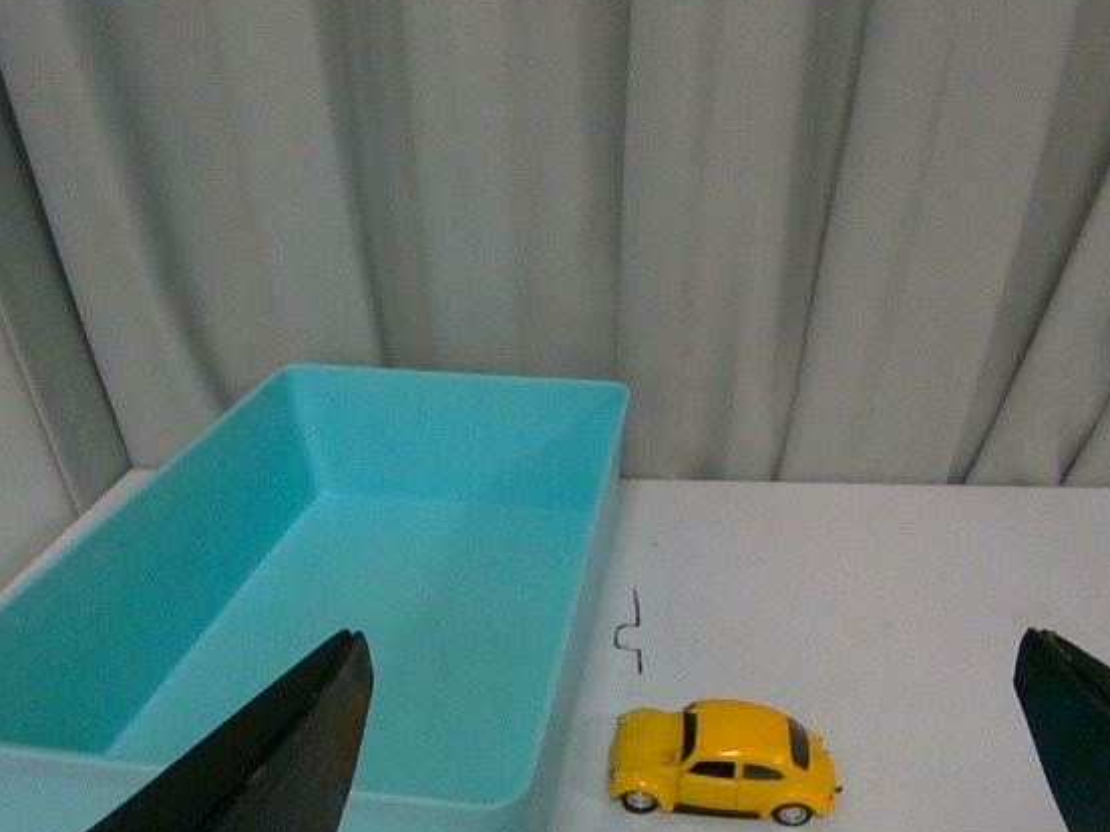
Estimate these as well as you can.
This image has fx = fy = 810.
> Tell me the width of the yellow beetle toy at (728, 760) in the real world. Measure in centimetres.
approximately 5.0 cm
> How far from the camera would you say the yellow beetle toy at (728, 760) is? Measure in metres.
approximately 0.355 m
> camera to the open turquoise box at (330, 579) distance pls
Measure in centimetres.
approximately 51.4 cm
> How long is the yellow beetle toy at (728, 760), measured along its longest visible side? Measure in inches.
approximately 4.1 in
